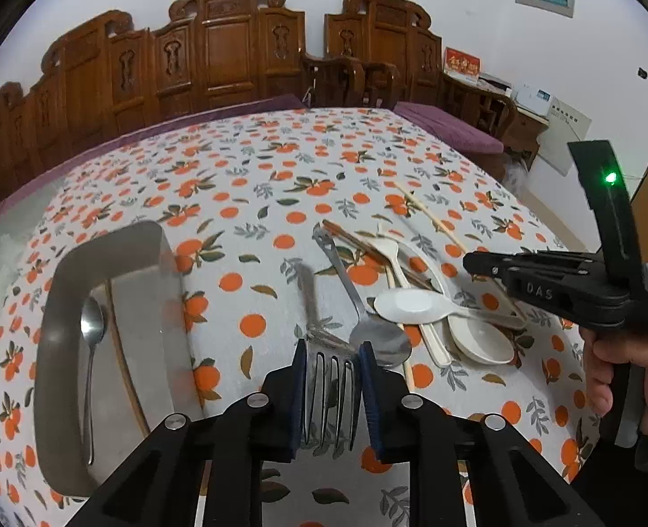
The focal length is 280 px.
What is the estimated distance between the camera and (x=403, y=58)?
112.2 centimetres

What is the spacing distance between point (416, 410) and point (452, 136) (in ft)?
3.413

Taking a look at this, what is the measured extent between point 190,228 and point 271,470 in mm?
248

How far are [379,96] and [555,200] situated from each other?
4.354 feet

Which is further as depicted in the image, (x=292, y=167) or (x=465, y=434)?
(x=292, y=167)

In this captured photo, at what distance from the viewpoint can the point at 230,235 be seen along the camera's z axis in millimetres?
272

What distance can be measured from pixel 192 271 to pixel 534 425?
1.090 feet

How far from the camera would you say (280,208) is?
0.306 meters

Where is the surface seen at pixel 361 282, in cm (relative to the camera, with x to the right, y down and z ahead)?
(3.3, 1.7, 23.9)

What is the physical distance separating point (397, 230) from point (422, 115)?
1014 millimetres

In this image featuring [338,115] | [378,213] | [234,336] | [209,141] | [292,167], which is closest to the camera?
[234,336]

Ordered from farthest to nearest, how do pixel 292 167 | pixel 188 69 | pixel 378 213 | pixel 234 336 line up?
pixel 188 69
pixel 292 167
pixel 378 213
pixel 234 336

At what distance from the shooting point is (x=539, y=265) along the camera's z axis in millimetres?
140

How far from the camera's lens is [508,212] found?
1.166ft

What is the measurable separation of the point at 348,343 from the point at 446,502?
0.520ft

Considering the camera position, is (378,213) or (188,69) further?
(188,69)

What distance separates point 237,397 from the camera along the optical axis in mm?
163

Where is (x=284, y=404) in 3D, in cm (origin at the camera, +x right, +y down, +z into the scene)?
(-1.3, 4.4, 7.7)

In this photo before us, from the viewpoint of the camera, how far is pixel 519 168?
1.325m

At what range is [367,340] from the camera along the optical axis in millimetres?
195

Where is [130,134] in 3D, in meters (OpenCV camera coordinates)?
(-0.808, -0.550, 0.843)

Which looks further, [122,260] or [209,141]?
[209,141]

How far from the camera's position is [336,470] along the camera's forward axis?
134mm
